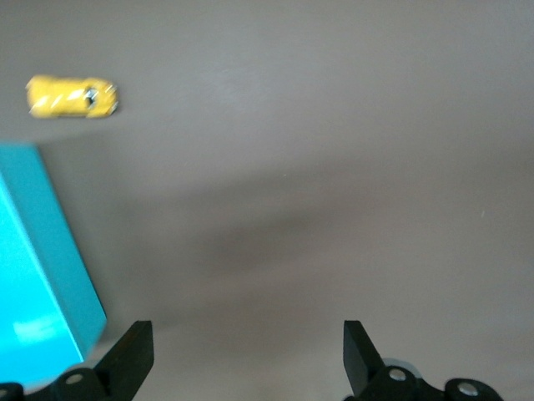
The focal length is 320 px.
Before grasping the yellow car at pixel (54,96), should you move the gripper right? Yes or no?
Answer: no
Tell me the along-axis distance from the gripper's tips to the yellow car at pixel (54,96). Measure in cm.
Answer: 27.8 centimeters
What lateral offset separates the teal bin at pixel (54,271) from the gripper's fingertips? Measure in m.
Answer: left 0.275 meters
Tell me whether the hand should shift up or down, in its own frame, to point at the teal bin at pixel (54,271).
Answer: down
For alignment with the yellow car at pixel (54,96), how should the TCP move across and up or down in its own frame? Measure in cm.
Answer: left 27.6 centimeters and up 18.1 centimeters
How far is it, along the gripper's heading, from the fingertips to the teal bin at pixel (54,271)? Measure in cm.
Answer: 25.7 centimeters
